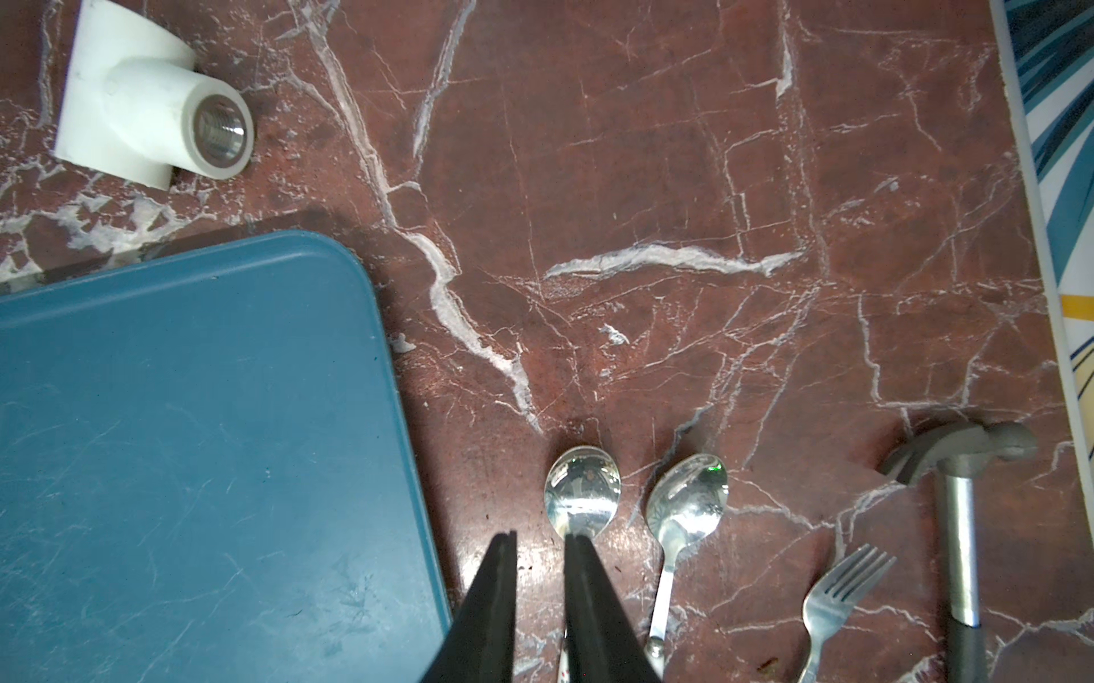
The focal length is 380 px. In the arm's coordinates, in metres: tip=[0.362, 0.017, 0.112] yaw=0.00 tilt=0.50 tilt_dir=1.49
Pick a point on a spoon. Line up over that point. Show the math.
Spoon: pixel (583, 487)
Going straight down, the gripper lands at: (541, 555)
Offset right in the image ≈ 0.021 m
Offset up in the image ≈ -0.008 m (measured in the arm's xy plane; from this camera angle, the point appears above the landing spot)
Image right, in the arm's axes = (cos(yaw), sin(yaw)) = (cos(0.00), sin(0.00)) = (1.000, 0.000)
Image up, in the arm's axes = (-sin(yaw), cos(yaw)) = (0.000, 1.000)
Move = offset right × image right + offset up × image up = 0.021 × (1.000, 0.000) + (-0.008) × (0.000, 1.000) = (0.021, -0.008) m
Target = tip + move = (0.362, 0.017) + (0.021, -0.008) = (0.383, 0.009) m
Length of the move = √(0.021² + (-0.008)²) = 0.022 m
Lined up to begin with (within 0.02 m)? 0.022 ≥ 0.02, so no
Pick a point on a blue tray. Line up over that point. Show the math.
Blue tray: pixel (218, 544)
Going straight down, the gripper lands at: (541, 555)
Offset right in the image ≈ -0.150 m
Offset up in the image ≈ -0.039 m (measured in the arm's xy plane; from this camera angle, the point appears above the landing spot)
Image right, in the arm's axes = (cos(yaw), sin(yaw)) = (cos(0.00), sin(0.00)) = (1.000, 0.000)
Image up, in the arm's axes = (-sin(yaw), cos(yaw)) = (0.000, 1.000)
Move = offset right × image right + offset up × image up = -0.150 × (1.000, 0.000) + (-0.039) × (0.000, 1.000) = (-0.150, -0.039) m
Target = tip + move = (0.362, 0.017) + (-0.150, -0.039) = (0.212, -0.022) m
Length of the move = √((-0.150)² + (-0.039)²) = 0.155 m
Lined up to begin with (within 0.02 m)? 0.155 ≥ 0.02, so no
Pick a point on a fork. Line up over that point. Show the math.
Fork: pixel (833, 596)
Going straight down, the gripper lands at: (541, 555)
Offset right in the image ≈ 0.155 m
Offset up in the image ≈ -0.070 m
Image right, in the arm's axes = (cos(yaw), sin(yaw)) = (cos(0.00), sin(0.00)) = (1.000, 0.000)
Image up, in the arm's axes = (-sin(yaw), cos(yaw)) = (0.000, 1.000)
Move = offset right × image right + offset up × image up = 0.155 × (1.000, 0.000) + (-0.070) × (0.000, 1.000) = (0.155, -0.070) m
Target = tip + move = (0.362, 0.017) + (0.155, -0.070) = (0.517, -0.053) m
Length of the move = √(0.155² + (-0.070)²) = 0.170 m
Lined up to begin with (within 0.02 m)? 0.170 ≥ 0.02, so no
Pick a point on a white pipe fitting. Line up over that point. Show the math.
White pipe fitting: pixel (150, 117)
Going straight down, the gripper lands at: (541, 555)
Offset right in the image ≈ -0.153 m
Offset up in the image ≈ 0.133 m
Image right, in the arm's axes = (cos(yaw), sin(yaw)) = (cos(0.00), sin(0.00)) = (1.000, 0.000)
Image up, in the arm's axes = (-sin(yaw), cos(yaw)) = (0.000, 1.000)
Move = offset right × image right + offset up × image up = -0.153 × (1.000, 0.000) + 0.133 × (0.000, 1.000) = (-0.153, 0.133) m
Target = tip + move = (0.362, 0.017) + (-0.153, 0.133) = (0.209, 0.150) m
Length of the move = √((-0.153)² + 0.133²) = 0.203 m
Lined up to begin with (within 0.02 m)? 0.203 ≥ 0.02, so no
